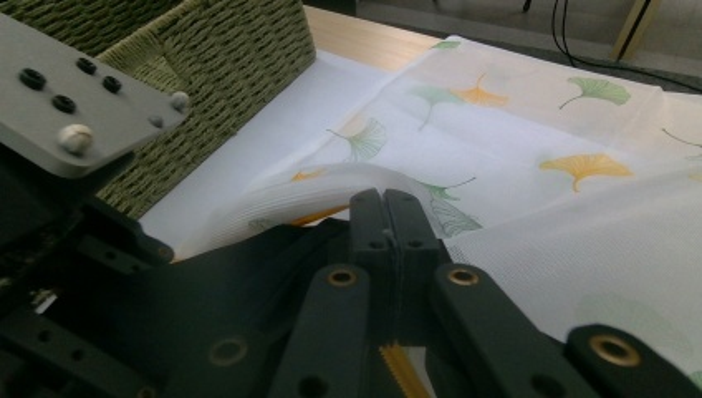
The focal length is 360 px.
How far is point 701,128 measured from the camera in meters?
0.28

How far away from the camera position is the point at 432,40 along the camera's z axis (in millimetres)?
415

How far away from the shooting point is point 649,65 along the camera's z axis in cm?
118.7

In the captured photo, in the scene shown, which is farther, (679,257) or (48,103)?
(679,257)

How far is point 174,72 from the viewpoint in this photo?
0.977ft

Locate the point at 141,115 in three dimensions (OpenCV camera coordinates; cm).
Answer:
(-6.3, -2.5, 10.7)

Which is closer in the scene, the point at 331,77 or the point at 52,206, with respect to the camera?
the point at 52,206

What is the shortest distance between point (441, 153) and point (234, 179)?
187 mm

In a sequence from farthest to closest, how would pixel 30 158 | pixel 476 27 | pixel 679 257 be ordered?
pixel 476 27, pixel 679 257, pixel 30 158

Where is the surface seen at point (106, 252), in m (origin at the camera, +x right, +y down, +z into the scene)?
(-0.090, 0.020, 0.132)

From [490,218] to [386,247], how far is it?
0.672 ft

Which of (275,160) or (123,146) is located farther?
(275,160)

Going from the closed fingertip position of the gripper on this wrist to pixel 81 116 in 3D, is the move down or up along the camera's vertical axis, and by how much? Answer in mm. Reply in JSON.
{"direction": "up", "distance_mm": 27}

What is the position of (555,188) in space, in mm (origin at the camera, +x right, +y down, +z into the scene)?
(155, -8, 270)

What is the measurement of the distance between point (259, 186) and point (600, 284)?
265mm

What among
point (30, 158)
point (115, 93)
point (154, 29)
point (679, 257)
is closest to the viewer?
point (30, 158)

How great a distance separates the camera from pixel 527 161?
0.29 metres

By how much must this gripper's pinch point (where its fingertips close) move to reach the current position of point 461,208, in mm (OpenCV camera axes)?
(75, 1, 160)

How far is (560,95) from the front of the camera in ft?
1.08

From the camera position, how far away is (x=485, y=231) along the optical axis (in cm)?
25.8

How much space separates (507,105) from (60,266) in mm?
339

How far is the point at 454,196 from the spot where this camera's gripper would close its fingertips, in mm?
182

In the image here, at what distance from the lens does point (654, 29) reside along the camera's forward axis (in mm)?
1268

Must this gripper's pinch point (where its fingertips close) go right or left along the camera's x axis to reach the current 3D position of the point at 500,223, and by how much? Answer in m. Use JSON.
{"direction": "right", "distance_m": 0.100}

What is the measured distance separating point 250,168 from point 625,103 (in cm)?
33.7

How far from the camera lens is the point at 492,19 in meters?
1.50

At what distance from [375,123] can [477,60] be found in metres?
0.14
